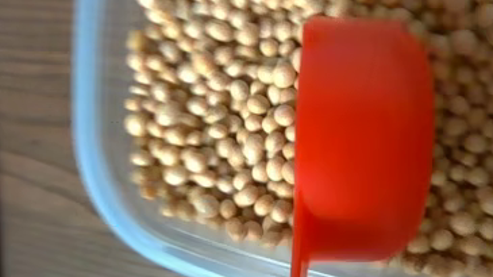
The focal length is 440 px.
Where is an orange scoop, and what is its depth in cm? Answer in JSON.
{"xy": [365, 129], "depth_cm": 9.2}
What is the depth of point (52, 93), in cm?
22.7
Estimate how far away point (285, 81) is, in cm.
13.2
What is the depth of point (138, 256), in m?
0.230
